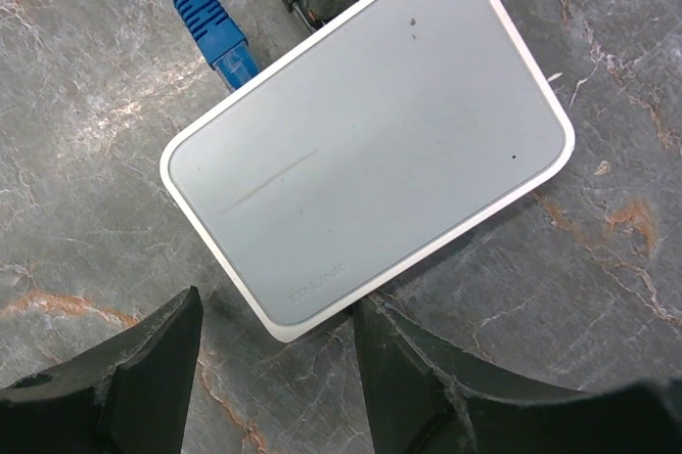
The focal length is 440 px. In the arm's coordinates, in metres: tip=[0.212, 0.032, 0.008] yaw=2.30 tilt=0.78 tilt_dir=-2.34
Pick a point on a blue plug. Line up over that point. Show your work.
Blue plug: at (218, 36)
Going straight down, the gripper lands at: (276, 296)
Gap right in the picture ~ -0.015 m
Gap up in the picture ~ 0.081 m
Picture right, in the arm's axes = (cos(yaw), sin(yaw)) = (cos(2.30), sin(2.30)) = (-0.666, 0.746)
Picture up, in the arm's axes = (-sin(yaw), cos(yaw)) = (-0.746, -0.666)
Move = gap right * picture right + gap up * picture up = -0.015 * (-0.666, 0.746) + 0.081 * (-0.746, -0.666) = (-0.050, -0.065) m
Goal = tip + move = (0.212, 0.032) + (-0.050, -0.065) = (0.162, -0.033) m
Distance to move = sqrt((-0.050)**2 + (-0.065)**2) = 0.082 m
Lined up before the move (within 0.02 m)? 0.082 >= 0.02, so no
